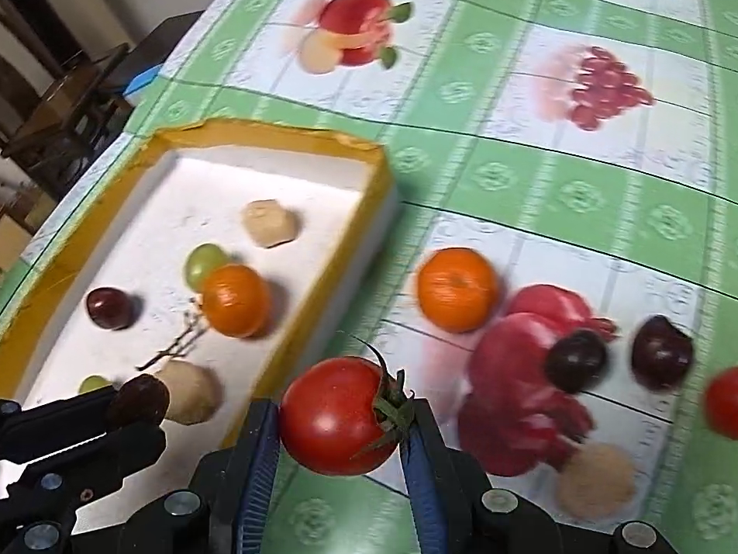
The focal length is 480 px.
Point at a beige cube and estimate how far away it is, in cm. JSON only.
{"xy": [269, 223], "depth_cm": 25.3}
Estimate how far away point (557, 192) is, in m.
0.226
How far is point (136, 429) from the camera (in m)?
0.153
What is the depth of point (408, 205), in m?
0.254
